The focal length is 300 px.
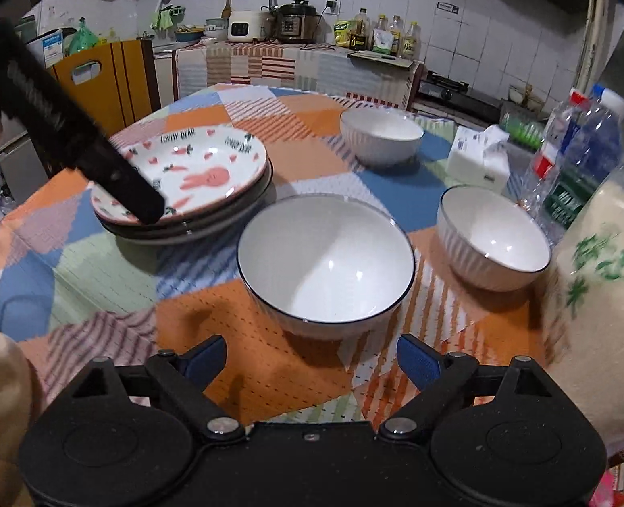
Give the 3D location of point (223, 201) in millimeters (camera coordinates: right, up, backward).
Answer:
(-75, 45, -248)

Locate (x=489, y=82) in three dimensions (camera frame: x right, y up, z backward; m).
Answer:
(0.991, 0.981, -1.275)

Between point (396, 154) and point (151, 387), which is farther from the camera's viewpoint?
point (396, 154)

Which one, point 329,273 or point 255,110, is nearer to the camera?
point 329,273

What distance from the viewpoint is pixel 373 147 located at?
35.9cm

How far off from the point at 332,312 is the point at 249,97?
58.5 cm

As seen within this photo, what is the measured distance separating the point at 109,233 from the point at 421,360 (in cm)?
33.1

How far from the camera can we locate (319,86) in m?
1.305

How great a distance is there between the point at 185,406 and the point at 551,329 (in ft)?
0.819

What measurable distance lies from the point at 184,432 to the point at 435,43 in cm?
185.9

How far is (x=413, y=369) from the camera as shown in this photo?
0.363 ft

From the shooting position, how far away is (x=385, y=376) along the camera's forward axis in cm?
19.7

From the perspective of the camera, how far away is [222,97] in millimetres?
624

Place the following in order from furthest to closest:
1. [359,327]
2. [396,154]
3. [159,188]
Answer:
[396,154], [159,188], [359,327]

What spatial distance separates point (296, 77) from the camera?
1.308 metres

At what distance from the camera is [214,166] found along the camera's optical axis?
33.7 centimetres

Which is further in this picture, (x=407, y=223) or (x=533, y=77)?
(x=533, y=77)

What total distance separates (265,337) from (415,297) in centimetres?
13.1

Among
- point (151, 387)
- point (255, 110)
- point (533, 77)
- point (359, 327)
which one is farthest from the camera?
point (533, 77)

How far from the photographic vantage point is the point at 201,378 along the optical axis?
100 mm

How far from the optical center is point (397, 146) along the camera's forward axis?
352 millimetres

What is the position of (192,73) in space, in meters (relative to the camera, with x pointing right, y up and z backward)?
(-0.693, 1.070, -1.446)

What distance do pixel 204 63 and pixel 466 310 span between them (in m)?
1.778
